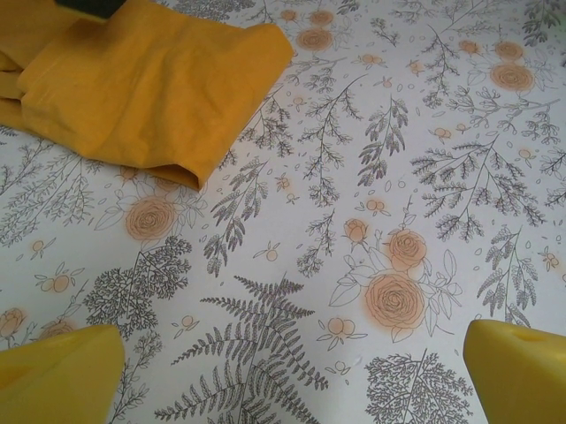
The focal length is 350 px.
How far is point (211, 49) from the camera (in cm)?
31.5
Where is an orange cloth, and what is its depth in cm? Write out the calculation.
Location: (152, 90)
Edge pixels: (40, 51), (253, 112)
Size in pixels = √((253 - 40)² + (112 - 51)²) = 222 px
Physical size ≈ 20.9 cm
Distance = focal length × physical size / size in pixels = 350 × 20.9 / 222 = 33.0 cm
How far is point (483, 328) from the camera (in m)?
0.09
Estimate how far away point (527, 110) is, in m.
0.31
